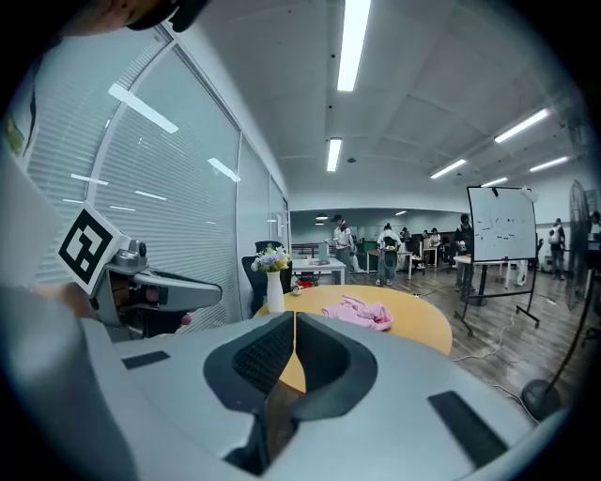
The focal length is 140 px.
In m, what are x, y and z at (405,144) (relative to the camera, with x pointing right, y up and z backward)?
(2.918, 2.671, -2.819)

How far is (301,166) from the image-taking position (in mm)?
3970

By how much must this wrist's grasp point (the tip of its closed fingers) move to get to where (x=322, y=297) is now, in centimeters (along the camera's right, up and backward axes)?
(18.1, -32.5, -83.0)

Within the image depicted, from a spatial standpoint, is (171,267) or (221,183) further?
(221,183)

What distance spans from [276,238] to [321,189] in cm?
240.1

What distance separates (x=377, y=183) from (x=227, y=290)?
4.78 meters

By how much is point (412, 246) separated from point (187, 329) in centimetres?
542.2

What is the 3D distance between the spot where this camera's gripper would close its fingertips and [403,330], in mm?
637

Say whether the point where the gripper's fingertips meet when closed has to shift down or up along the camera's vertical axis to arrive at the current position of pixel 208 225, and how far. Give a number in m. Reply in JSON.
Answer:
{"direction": "up", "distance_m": 0.173}

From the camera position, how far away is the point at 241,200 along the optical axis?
139.3 centimetres

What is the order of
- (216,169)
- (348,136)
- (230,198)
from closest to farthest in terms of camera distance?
1. (216,169)
2. (230,198)
3. (348,136)

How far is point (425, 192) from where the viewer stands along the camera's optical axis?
145.29 inches

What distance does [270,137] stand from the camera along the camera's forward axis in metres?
2.33

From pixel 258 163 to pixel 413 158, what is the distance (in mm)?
4549

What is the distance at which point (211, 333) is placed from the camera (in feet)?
0.21

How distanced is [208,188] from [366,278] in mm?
4047

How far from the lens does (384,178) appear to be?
386.0cm

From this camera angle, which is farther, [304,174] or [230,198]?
[304,174]

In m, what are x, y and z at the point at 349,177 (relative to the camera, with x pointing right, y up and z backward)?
(1.624, 2.038, -4.011)

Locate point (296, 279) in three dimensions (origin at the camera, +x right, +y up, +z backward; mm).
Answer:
(-12, -379, -1434)

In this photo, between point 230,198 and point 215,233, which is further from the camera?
point 230,198

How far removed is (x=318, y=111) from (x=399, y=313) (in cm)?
321.5

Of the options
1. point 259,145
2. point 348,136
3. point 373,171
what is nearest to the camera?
point 259,145

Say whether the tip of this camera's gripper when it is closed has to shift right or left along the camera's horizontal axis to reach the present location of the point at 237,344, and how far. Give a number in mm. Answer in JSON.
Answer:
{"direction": "left", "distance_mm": 23}

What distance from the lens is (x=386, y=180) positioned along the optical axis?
3.87 metres

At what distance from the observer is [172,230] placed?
0.62 meters

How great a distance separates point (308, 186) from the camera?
422.0 centimetres
